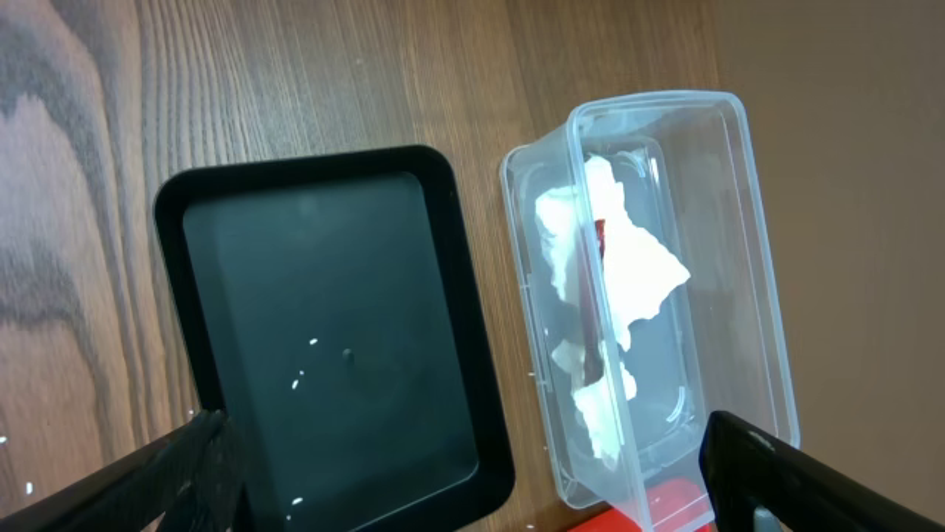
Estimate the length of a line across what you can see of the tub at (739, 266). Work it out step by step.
True span ≈ 21.4 cm
Edge pixels: (529, 337), (776, 294)
Span in pixels = √((776 − 529)² + (337 − 294)²) = 251 px
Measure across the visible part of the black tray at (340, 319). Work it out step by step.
True span ≈ 19.9 cm
Edge pixels: (194, 377), (482, 316)
Span in pixels = √((482 − 194)² + (377 − 316)²) = 294 px
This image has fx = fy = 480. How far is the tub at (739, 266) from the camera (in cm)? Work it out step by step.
Depth = focal length × true span / span in pixels = 480 × 21.4 / 251 = 40.9 cm
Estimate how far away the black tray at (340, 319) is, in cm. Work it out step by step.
Depth = focal length × true span / span in pixels = 480 × 19.9 / 294 = 32.5 cm
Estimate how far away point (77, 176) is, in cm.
28.3
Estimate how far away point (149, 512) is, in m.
0.070
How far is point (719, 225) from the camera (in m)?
0.435
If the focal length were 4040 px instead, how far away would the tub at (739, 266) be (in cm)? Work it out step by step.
Depth = focal length × true span / span in pixels = 4040 × 21.4 / 251 = 344.4 cm
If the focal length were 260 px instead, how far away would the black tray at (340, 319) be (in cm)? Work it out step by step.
Depth = focal length × true span / span in pixels = 260 × 19.9 / 294 = 17.6 cm
